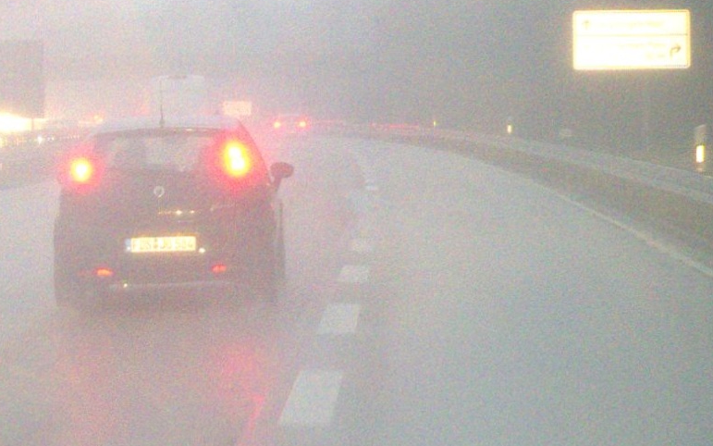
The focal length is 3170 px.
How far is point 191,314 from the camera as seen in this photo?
22.4m

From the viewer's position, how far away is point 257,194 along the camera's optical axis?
73.8 ft

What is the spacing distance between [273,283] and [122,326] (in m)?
1.11

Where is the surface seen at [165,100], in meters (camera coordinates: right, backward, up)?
(-1.35, -22.35, 0.86)

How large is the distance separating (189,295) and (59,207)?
1100mm

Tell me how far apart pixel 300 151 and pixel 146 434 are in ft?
7.45

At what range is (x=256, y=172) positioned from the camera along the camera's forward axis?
2253 cm

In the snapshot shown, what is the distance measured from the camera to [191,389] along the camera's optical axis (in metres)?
22.4

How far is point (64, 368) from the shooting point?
22.3 metres

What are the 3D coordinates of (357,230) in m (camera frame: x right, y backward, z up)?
(0.01, -22.28, -0.06)

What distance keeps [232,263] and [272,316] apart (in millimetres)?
469

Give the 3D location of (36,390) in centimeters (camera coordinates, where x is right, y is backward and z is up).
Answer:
(-224, -2222, -117)

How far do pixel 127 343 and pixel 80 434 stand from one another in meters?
0.71

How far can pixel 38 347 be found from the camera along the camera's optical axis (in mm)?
22429

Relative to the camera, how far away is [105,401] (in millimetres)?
22307

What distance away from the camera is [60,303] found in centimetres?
2248

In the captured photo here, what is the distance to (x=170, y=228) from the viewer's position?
22398mm

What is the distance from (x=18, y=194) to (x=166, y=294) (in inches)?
49.5
